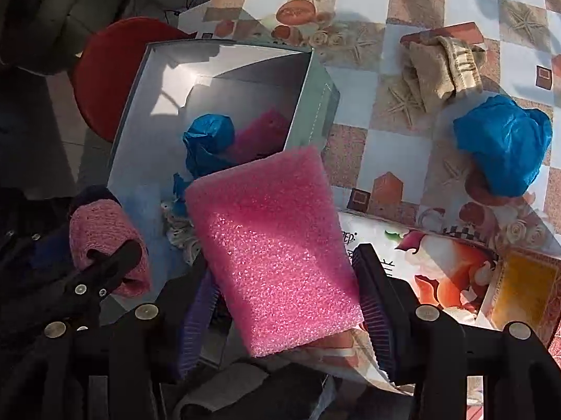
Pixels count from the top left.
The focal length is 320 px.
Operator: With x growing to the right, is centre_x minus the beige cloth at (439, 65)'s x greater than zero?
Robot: no
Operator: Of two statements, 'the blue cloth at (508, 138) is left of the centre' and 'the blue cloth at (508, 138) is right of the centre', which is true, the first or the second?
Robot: the second
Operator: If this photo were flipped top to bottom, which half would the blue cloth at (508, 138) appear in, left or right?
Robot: right
